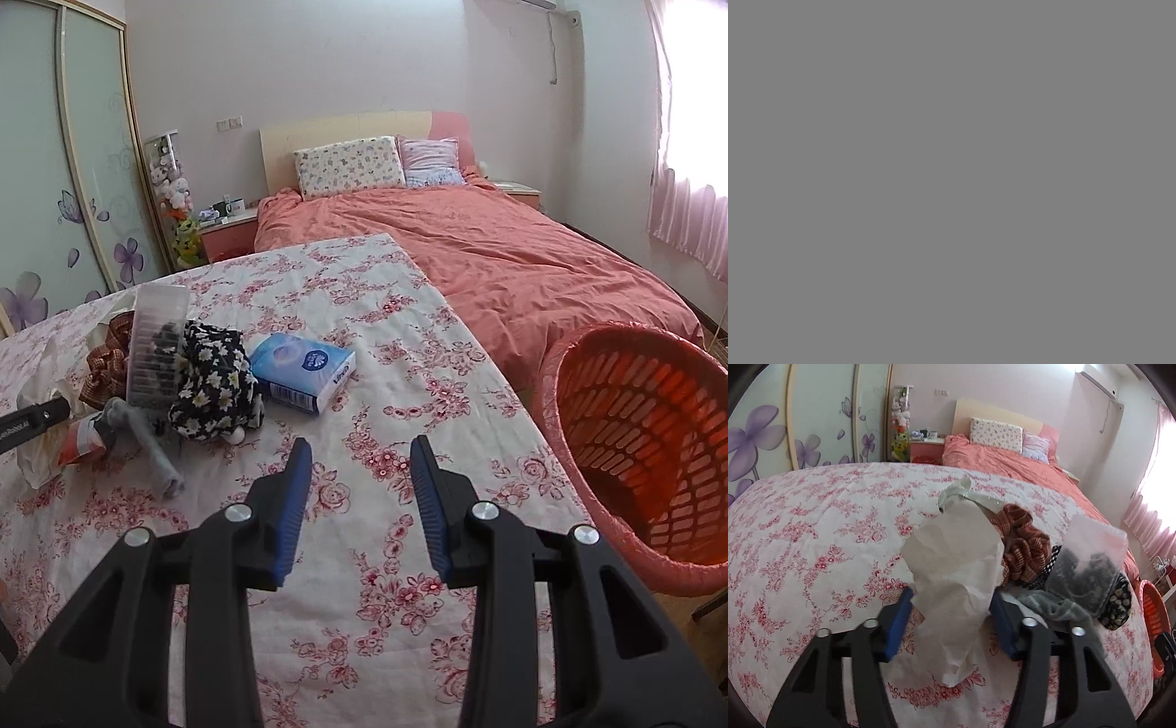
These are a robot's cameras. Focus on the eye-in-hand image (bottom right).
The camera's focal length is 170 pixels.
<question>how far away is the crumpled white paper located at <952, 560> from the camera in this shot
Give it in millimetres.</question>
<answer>101</answer>
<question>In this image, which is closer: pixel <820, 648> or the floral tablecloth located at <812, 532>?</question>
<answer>pixel <820, 648></answer>
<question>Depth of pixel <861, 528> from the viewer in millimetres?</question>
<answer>196</answer>
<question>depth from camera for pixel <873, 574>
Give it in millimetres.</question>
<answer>154</answer>
